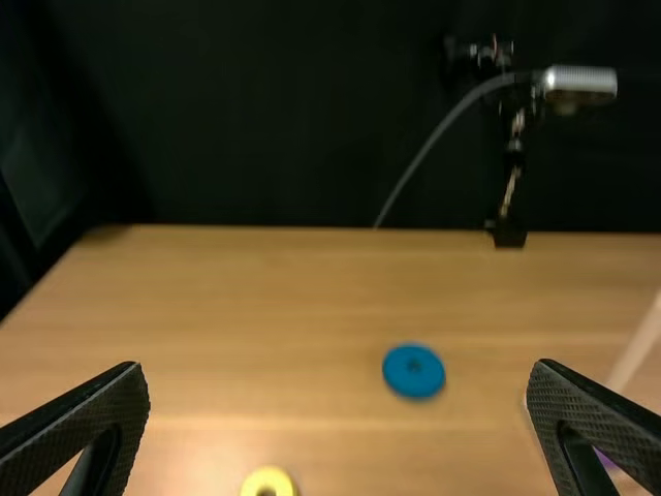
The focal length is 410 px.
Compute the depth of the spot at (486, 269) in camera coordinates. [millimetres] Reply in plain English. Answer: In this image, the depth of the spot at (486, 269) is roughly 600 millimetres.
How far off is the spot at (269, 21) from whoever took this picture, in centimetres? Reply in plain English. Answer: The estimated depth of the spot at (269, 21) from the camera is 59.1 centimetres.
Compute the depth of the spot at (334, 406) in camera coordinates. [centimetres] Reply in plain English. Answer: The camera sees the spot at (334, 406) at a depth of 41.3 centimetres.
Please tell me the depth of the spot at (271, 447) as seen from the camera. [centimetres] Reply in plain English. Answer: Measured from the camera, the spot at (271, 447) is 37.6 centimetres away.
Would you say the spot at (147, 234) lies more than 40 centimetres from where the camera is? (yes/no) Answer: Yes.
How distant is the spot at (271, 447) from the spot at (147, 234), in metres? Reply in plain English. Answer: The distance of the spot at (147, 234) from the spot at (271, 447) is about 0.431 metres.
